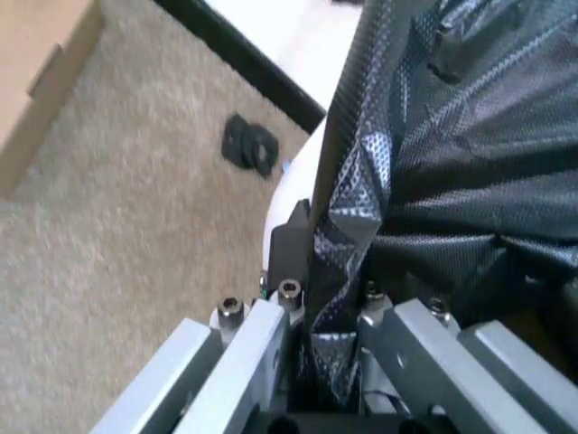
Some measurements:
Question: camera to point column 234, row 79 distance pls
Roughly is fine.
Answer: 0.45 m

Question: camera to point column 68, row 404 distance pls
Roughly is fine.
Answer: 0.29 m

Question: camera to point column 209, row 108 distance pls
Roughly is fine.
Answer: 0.42 m

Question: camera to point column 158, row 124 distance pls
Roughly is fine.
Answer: 0.38 m

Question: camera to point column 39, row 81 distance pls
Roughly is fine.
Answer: 0.27 m

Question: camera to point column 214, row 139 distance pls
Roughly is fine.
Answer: 0.42 m

